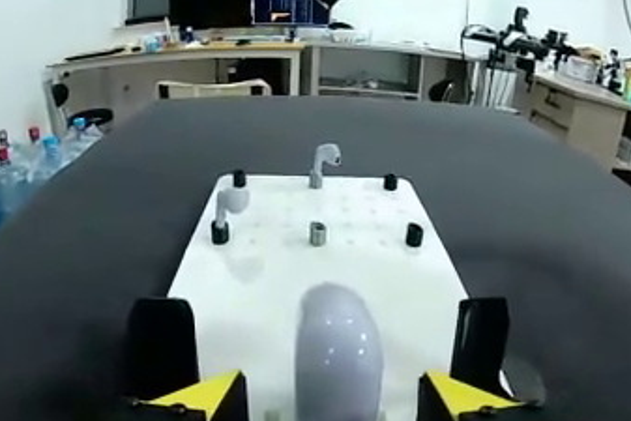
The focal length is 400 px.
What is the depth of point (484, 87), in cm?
229.9
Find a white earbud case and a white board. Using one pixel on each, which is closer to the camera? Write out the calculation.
White earbud case: at (339, 356), depth ≈ 9.5 cm
White board: at (276, 285), depth ≈ 20.6 cm
Depths: 9.5 < 20.6
Closer: white earbud case
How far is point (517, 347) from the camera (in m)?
0.179
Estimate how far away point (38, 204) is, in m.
0.286
